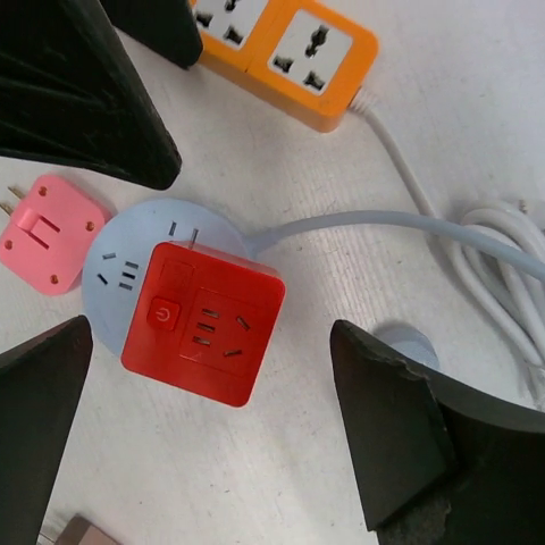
If the red cube adapter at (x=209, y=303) and the pink plastic plug swapped places, would the red cube adapter end up farther right in the picture?
[A] yes [B] no
-> [B]
After rotating the picture half a turn, is the pink plastic plug on the left or right of the orange power strip?
[A] right [B] left
-> [A]
Camera's-eye view: which sideways move, right or left, would risk hitting the orange power strip?
[A] left [B] right
-> [B]
